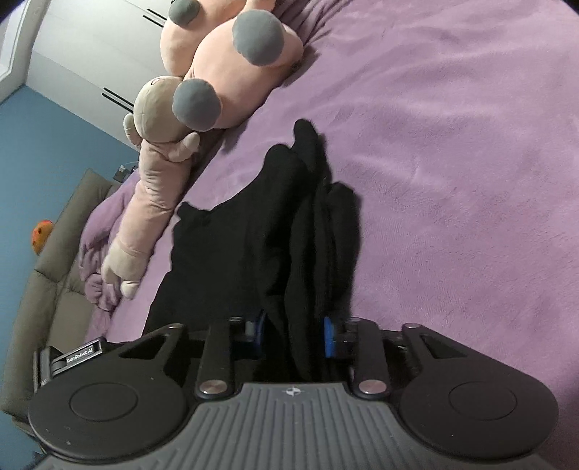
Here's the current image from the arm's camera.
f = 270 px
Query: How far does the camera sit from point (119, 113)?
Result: About 183.4 centimeters from the camera.
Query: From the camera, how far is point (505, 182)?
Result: It's 9.4 centimeters away.
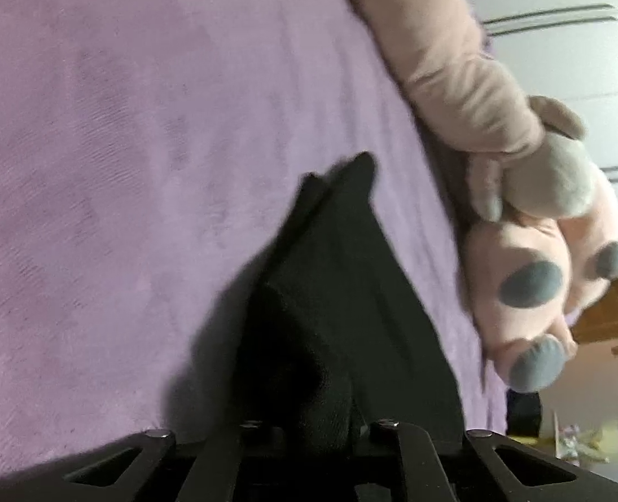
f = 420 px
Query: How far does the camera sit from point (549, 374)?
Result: About 59.9 centimeters from the camera.
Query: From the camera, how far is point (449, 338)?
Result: It's 46.6 centimeters away.
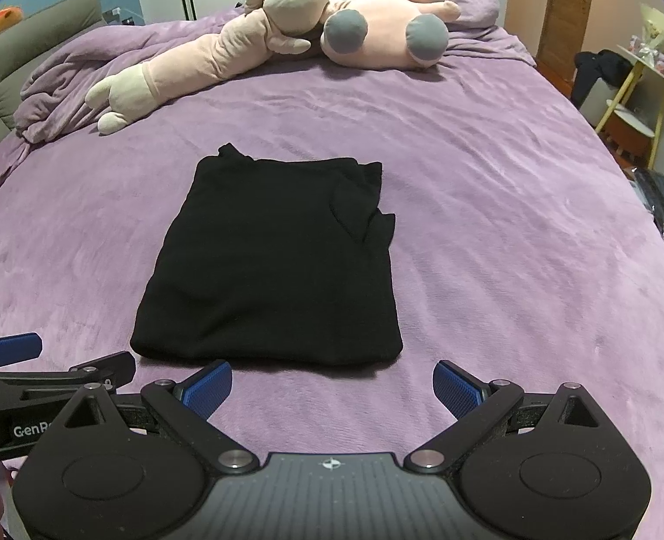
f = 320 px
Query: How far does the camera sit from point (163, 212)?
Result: About 38.9 centimeters from the camera.
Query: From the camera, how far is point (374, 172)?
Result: It's 38.6 centimeters away.
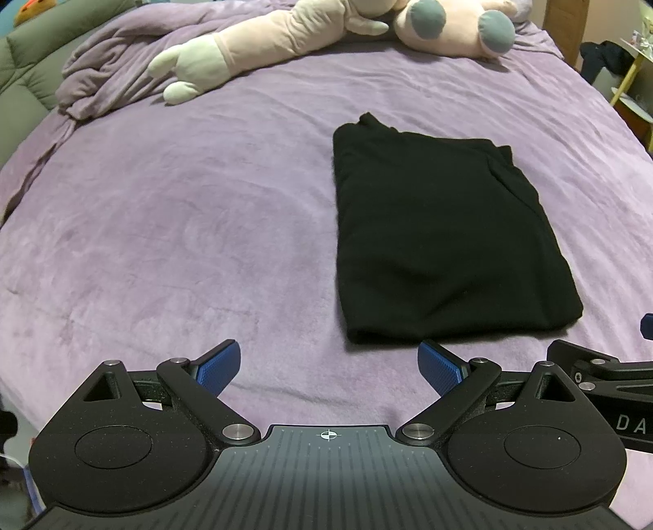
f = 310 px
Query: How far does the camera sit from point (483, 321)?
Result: About 21.7 centimeters from the camera.
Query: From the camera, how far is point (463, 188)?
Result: It's 28.0 centimeters away.
